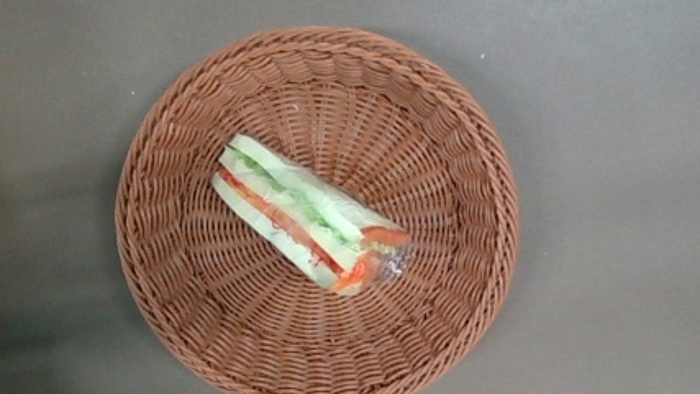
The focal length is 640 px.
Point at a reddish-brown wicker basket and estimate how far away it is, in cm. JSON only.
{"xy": [345, 100], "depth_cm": 47.4}
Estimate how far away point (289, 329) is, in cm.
53.2
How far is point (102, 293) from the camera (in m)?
0.535
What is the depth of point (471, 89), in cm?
48.4
